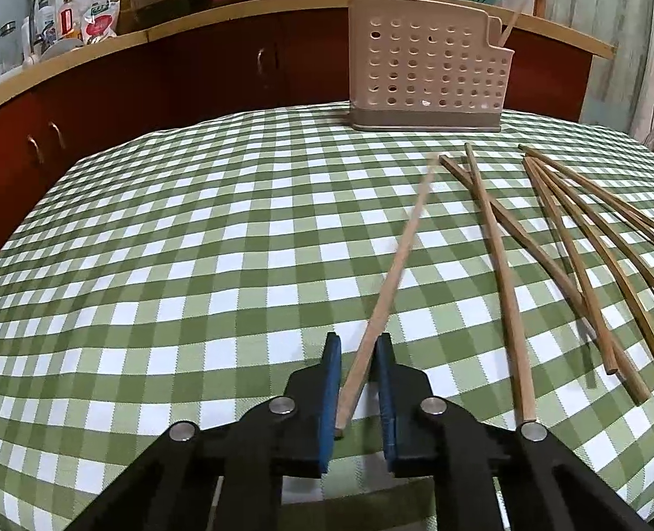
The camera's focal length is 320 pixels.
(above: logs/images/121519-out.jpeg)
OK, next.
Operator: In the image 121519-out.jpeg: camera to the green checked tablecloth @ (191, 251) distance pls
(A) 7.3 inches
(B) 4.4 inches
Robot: A
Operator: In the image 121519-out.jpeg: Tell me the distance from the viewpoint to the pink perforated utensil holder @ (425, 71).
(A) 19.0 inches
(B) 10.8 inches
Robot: B
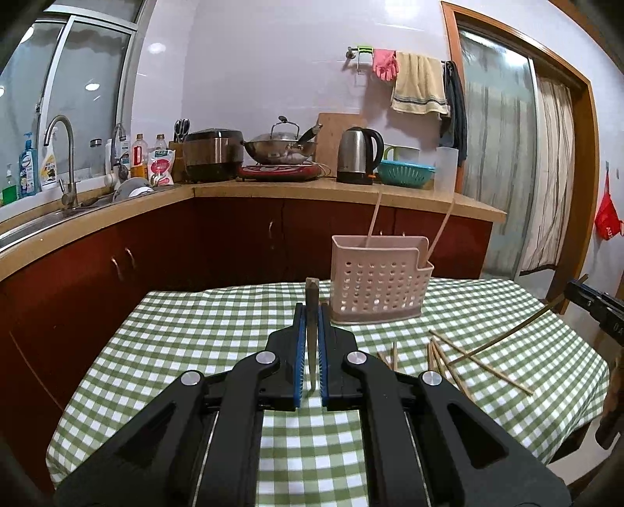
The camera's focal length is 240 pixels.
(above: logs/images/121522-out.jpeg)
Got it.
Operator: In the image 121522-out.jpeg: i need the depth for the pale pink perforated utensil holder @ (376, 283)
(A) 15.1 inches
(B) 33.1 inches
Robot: A
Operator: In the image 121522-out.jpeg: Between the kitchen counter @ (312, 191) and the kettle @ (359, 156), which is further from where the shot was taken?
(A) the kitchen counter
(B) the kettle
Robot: B
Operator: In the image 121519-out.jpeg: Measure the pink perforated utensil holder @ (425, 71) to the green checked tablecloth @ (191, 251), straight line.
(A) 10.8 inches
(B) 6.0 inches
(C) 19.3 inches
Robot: A
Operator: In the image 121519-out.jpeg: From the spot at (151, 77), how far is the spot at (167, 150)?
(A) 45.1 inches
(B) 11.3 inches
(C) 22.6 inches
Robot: C
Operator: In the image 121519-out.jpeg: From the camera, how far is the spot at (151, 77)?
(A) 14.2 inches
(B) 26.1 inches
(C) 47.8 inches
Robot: B
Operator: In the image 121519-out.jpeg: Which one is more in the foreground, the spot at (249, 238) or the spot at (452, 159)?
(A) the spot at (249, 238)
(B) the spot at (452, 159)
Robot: A
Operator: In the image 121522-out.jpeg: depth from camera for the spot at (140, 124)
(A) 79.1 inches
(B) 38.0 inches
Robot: B
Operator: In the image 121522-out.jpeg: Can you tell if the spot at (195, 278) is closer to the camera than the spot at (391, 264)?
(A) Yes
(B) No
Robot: B
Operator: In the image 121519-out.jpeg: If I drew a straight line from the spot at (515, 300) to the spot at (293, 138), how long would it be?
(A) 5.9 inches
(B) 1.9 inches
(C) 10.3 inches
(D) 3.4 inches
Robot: C
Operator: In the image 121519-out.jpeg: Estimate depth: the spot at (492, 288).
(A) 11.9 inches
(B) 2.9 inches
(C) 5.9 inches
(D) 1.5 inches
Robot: C
